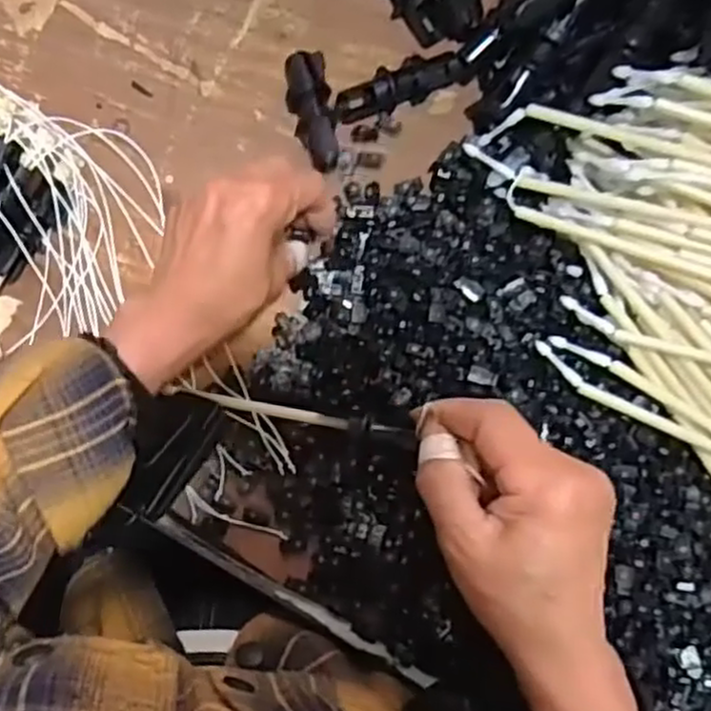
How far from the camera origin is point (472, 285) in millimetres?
428

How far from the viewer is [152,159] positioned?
441 mm

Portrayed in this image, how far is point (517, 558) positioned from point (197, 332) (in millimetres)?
175

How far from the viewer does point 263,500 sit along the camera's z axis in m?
0.426

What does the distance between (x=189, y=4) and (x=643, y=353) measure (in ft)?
1.076

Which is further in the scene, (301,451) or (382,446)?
(301,451)

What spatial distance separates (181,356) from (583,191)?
234mm

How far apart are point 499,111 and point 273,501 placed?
24.7cm

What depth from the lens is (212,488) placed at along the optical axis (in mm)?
419

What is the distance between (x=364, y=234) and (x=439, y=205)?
0.148 ft

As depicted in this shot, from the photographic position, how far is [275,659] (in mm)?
384

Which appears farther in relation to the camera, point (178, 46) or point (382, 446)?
point (178, 46)

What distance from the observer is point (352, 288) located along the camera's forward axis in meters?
0.430

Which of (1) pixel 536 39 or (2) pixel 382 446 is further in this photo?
(1) pixel 536 39

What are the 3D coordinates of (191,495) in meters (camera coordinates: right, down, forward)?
(-0.099, 0.083, 0.421)

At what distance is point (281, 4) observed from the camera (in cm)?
46.0

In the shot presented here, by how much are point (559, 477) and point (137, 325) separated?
0.651ft

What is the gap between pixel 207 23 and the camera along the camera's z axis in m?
0.454

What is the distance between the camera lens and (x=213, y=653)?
38.5 centimetres

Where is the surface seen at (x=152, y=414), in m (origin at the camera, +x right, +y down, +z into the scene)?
(-0.101, 0.029, 0.347)

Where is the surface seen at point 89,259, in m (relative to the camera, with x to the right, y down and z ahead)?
(-0.164, -0.058, 0.429)
